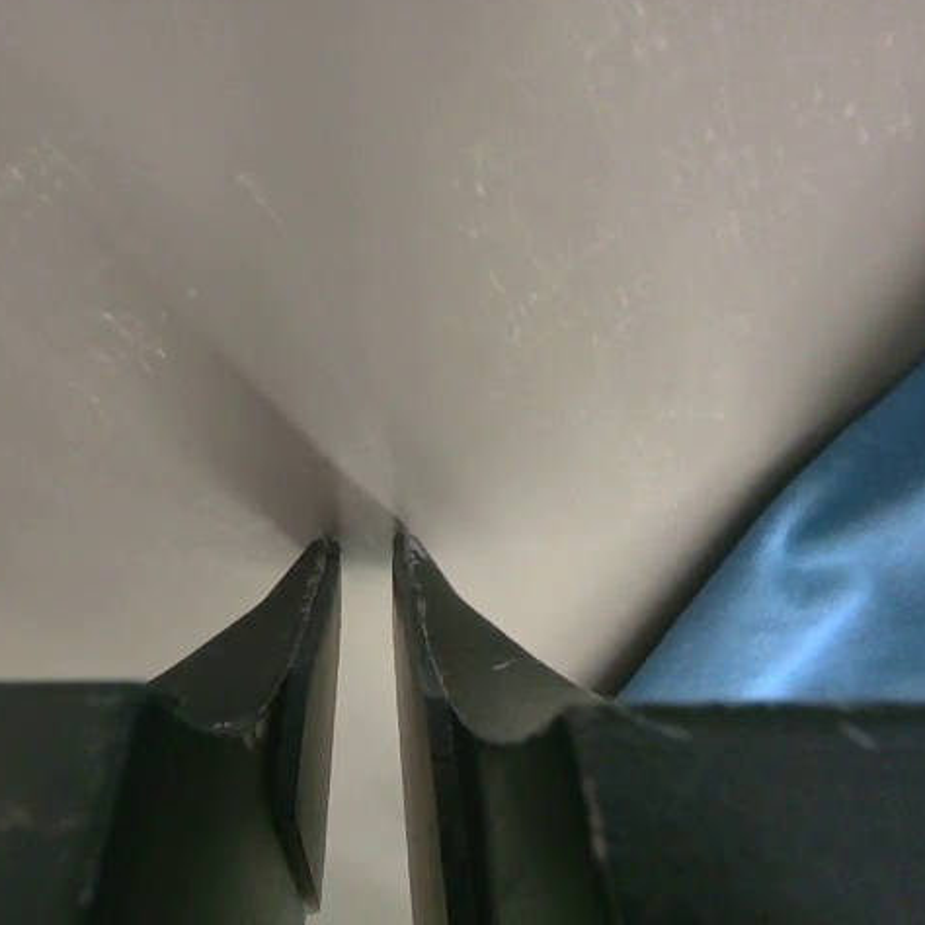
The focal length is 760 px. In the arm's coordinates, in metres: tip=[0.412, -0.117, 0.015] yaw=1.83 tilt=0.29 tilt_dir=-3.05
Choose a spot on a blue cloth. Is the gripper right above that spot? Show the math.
Blue cloth: at (842, 602)
Spot straight below the gripper: (364, 555)
Gap right in the image ~ 0.095 m
Gap up in the image ~ -0.011 m
Image right, in the arm's axes = (cos(yaw), sin(yaw)) = (cos(1.83), sin(1.83)) = (-0.256, 0.967)
Image up, in the arm's axes = (-sin(yaw), cos(yaw)) = (-0.967, -0.256)
Move = gap right * image right + gap up * image up = 0.095 * (-0.256, 0.967) + (-0.011) * (-0.967, -0.256) = (-0.014, 0.095) m
Goal = tip + move = (0.412, -0.117) + (-0.014, 0.095) = (0.398, -0.022) m
Length of the move = sqrt((-0.014)**2 + 0.095**2) = 0.096 m
Lined up (within 0.02 m)? 0.096 >= 0.02, so no
